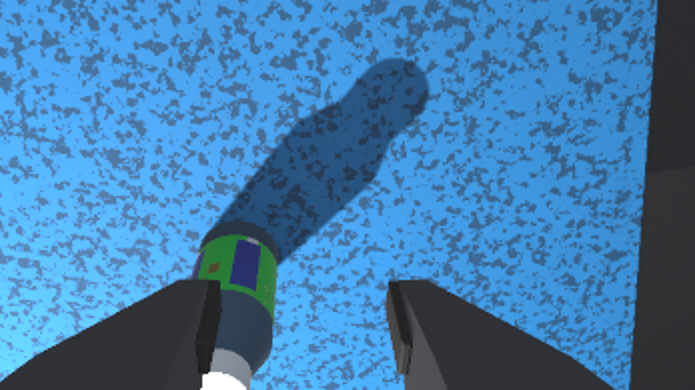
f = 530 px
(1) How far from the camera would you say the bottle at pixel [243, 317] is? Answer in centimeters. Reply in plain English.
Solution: It's roughly 24.3 cm from the lens.
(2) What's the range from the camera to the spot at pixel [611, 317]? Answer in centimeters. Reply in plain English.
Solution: 36.5 cm from the camera.
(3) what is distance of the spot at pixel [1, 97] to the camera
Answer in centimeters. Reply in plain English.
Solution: Roughly 25.7 cm.
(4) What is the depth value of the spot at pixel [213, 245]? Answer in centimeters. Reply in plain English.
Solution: Around 28.8 cm.
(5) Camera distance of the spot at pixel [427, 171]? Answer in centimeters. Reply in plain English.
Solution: That's 30.0 cm.
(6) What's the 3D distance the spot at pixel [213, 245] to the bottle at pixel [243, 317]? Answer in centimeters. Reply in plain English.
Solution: Roughly 5.9 cm.
